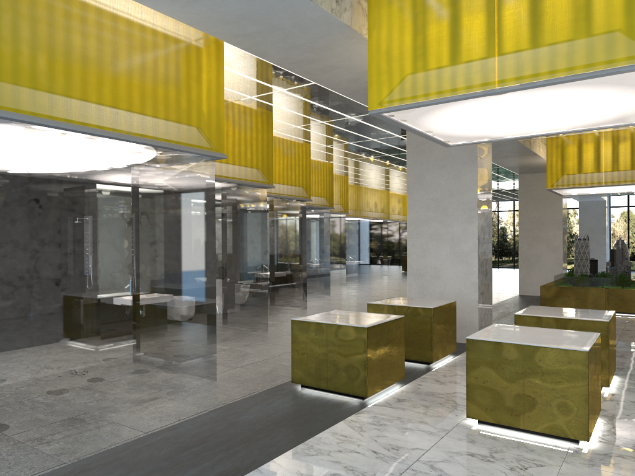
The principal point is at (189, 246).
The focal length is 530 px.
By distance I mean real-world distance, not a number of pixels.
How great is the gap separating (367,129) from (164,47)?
404 inches

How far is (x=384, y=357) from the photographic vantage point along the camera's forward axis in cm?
830

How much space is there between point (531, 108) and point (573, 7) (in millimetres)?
1552

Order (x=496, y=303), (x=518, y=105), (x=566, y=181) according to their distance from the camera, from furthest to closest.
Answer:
(x=496, y=303)
(x=566, y=181)
(x=518, y=105)

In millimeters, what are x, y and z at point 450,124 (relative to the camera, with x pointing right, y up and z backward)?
(3898, 1812, -7872)

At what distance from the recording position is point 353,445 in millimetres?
6233

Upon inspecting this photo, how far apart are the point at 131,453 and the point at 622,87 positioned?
6983 millimetres

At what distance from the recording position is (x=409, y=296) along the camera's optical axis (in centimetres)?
1332

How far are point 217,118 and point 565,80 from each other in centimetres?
489

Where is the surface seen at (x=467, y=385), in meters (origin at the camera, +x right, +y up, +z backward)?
(3.63, -1.82, -6.89)

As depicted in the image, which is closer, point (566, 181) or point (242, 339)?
point (242, 339)

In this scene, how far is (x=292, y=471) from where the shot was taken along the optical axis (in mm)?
5551

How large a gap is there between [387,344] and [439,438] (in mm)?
2081

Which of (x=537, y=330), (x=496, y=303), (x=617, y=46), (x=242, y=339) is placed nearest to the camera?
(x=617, y=46)

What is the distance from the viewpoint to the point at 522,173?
23.3 meters

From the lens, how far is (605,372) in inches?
327

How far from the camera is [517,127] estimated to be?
8.15m

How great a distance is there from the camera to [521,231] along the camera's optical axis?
23508 mm

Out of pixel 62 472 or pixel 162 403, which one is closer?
pixel 62 472

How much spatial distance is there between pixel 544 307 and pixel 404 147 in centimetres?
1091

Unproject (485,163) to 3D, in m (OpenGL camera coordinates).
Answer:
(7.16, 2.00, -12.78)

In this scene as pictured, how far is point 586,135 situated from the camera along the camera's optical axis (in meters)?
17.2

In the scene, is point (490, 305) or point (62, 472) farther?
point (490, 305)
